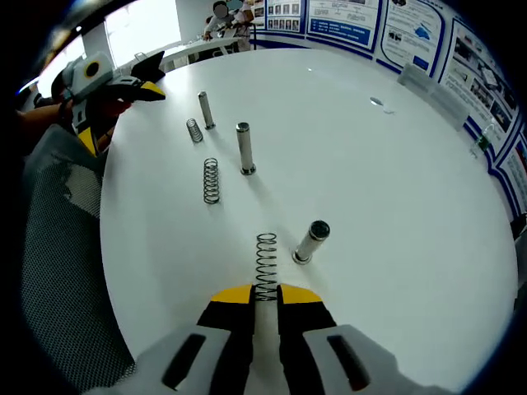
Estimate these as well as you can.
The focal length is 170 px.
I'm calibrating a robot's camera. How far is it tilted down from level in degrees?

58 degrees

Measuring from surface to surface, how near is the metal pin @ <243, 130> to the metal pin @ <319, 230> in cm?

9.2 cm

